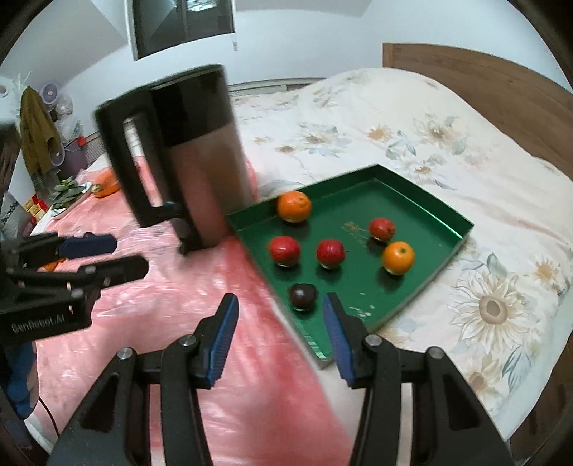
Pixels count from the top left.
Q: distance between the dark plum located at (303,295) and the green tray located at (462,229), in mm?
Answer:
276 mm
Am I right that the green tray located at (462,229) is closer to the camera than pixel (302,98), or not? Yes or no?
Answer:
Yes
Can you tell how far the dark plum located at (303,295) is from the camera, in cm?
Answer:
20.3 cm
